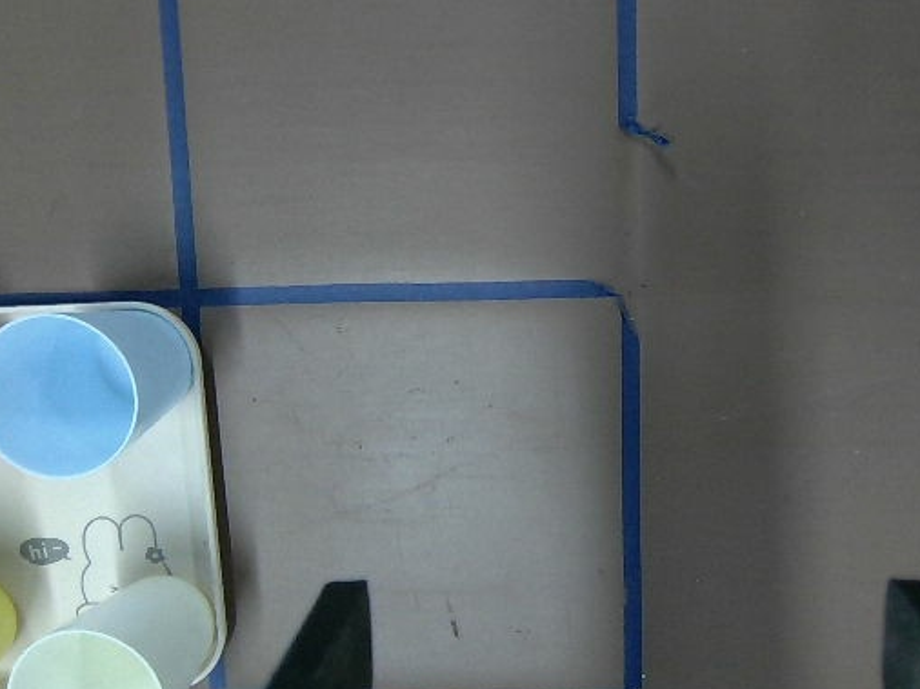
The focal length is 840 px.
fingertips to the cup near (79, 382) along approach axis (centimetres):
28.4
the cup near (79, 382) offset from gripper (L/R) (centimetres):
left 27.5
